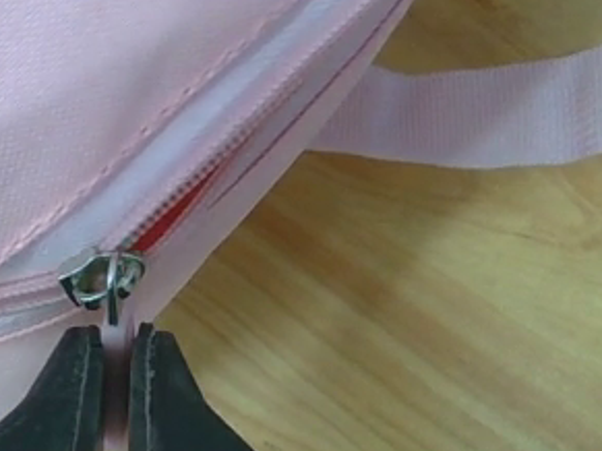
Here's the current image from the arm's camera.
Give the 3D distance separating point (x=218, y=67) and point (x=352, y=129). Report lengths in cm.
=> Around 9.9 cm
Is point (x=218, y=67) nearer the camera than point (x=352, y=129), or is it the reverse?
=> Point (x=218, y=67)
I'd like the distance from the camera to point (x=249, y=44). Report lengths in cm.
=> Around 12.8 cm
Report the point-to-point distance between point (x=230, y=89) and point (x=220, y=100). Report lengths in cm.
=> Around 0.2 cm
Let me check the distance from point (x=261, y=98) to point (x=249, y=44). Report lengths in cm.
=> Around 0.8 cm
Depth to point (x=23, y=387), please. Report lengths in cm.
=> Around 14.5 cm
